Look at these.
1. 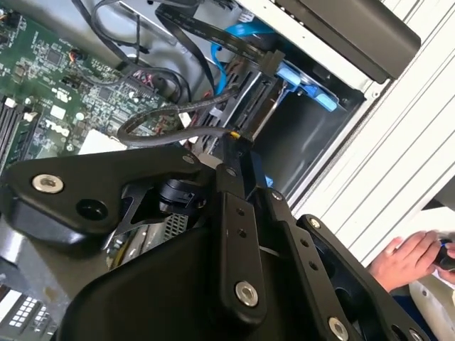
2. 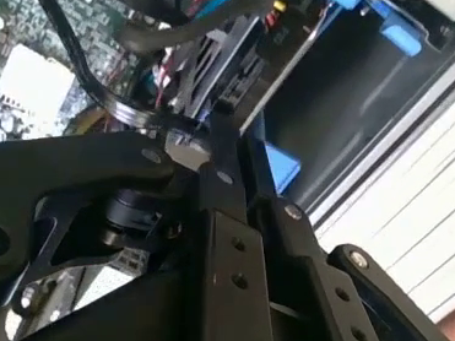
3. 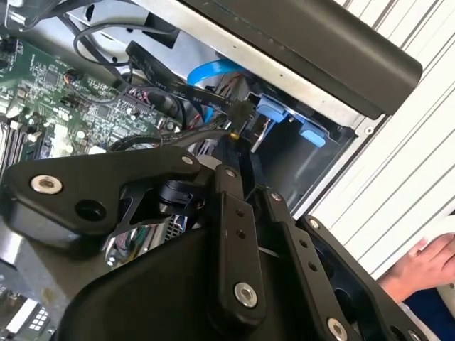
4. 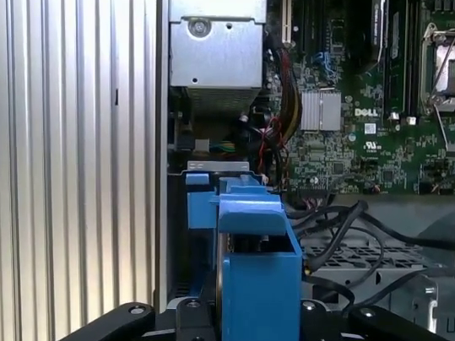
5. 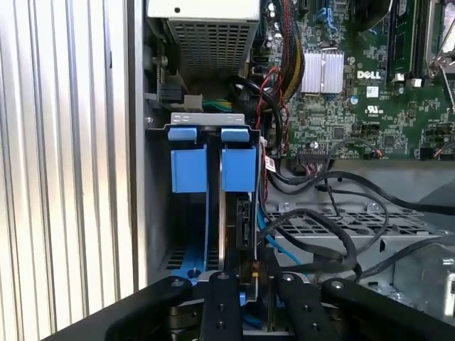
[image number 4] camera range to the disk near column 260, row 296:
9.7 centimetres
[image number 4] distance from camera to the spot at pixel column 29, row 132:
38.2 centimetres
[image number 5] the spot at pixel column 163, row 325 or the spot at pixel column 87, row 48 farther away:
the spot at pixel column 87, row 48
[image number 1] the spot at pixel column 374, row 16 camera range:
16.5 centimetres
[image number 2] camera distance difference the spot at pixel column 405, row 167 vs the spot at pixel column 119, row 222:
29.8 centimetres
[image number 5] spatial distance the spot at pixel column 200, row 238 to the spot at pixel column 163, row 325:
19.6 centimetres
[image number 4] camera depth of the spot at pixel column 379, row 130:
38.7 centimetres
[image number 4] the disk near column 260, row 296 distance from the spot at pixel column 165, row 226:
13.8 centimetres
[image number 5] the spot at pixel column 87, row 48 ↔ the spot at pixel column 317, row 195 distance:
31.0 centimetres
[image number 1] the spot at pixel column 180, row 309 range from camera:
6.3 centimetres
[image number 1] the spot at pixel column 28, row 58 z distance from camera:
29.2 centimetres
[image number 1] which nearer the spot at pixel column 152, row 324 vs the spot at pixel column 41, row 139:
the spot at pixel column 152, row 324
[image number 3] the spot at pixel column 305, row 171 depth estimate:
21.1 centimetres
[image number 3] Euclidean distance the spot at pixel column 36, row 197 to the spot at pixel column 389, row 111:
16.5 centimetres
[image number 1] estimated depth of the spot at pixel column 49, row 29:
29.2 centimetres
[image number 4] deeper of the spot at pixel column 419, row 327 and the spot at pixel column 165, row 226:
the spot at pixel column 165, row 226
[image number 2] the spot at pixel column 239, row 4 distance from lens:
17.3 centimetres
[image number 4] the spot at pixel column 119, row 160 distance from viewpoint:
39.0 centimetres
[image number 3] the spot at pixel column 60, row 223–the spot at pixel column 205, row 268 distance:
3.8 centimetres
